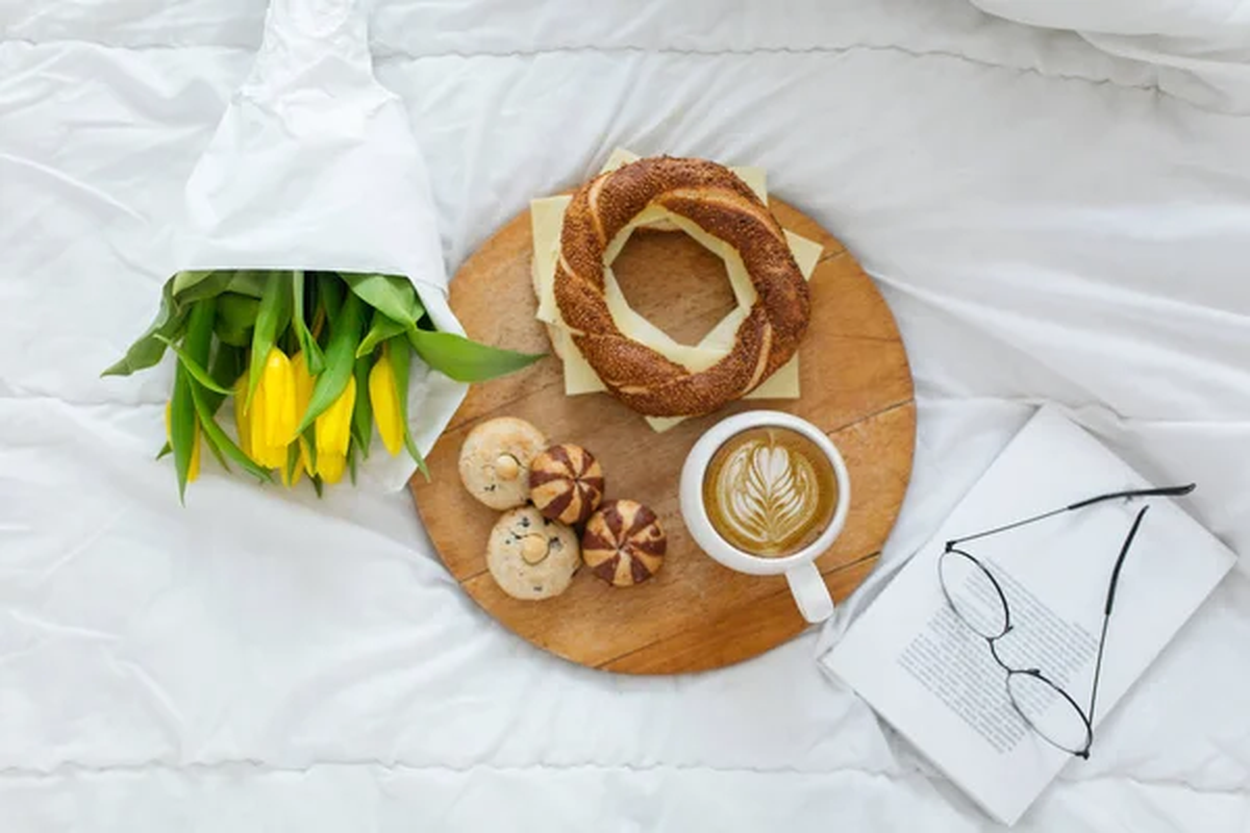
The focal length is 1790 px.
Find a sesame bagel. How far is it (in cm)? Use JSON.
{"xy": [715, 219], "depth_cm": 95.2}
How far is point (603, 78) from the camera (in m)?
1.00
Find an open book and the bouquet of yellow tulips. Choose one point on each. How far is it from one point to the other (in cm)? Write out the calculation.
Open book: pixel (1042, 613), depth ≈ 99.1 cm
Bouquet of yellow tulips: pixel (296, 367), depth ≈ 93.9 cm
Offset in the image plane ≈ 42.4 cm
Depth offset = 99.1 − 93.9 = 5.2 cm
Total distance = √(offset in the image plane² + depth offset²) = √(42.4² + 5.2²) = 42.7 cm
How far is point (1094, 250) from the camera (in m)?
1.00
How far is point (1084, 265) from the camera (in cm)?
100.2
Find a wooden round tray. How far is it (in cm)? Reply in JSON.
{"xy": [653, 461], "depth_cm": 97.7}
